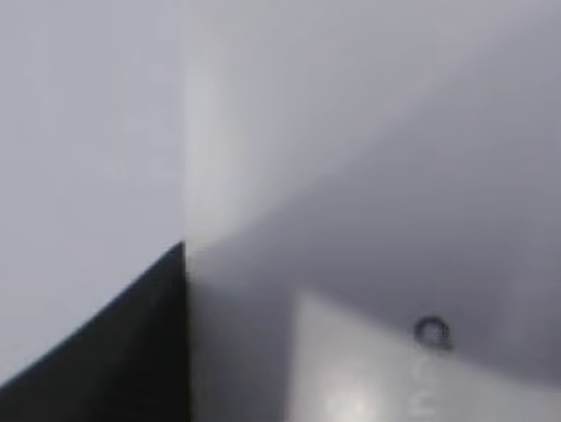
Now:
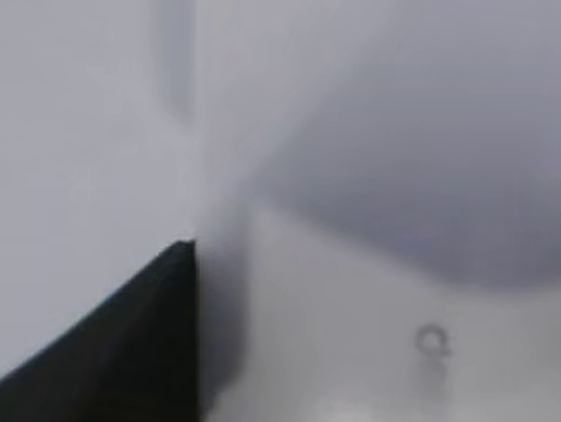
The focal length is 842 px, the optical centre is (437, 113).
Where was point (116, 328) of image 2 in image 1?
on the gripper
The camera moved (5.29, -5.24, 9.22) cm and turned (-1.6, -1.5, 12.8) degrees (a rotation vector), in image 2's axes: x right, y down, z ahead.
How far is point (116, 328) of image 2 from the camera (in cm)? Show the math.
Match in image 1: it moves with the camera, so can't triangulate
Depth: about 9.2 cm
